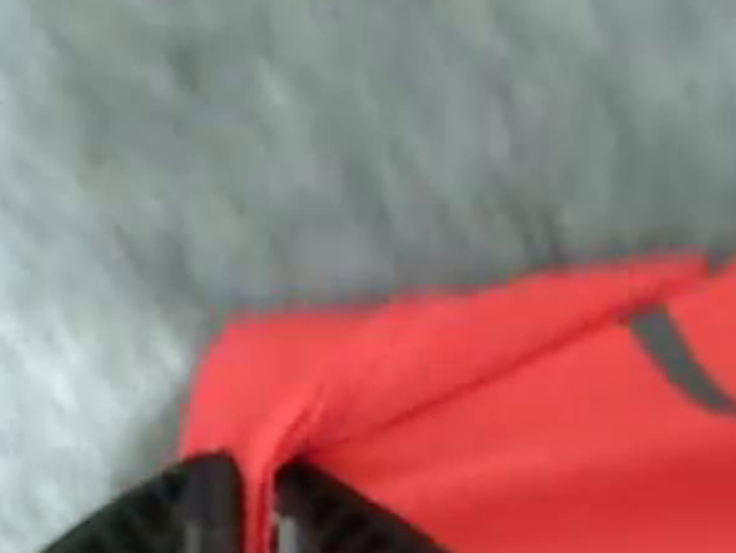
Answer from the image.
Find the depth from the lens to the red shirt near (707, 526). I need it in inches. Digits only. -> 5.2
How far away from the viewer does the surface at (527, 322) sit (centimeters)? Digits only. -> 13.3
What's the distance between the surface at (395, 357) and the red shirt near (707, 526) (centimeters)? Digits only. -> 4.1
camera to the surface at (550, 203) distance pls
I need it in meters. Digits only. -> 0.135
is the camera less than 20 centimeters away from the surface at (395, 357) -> yes
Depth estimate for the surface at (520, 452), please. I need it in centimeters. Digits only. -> 13.4
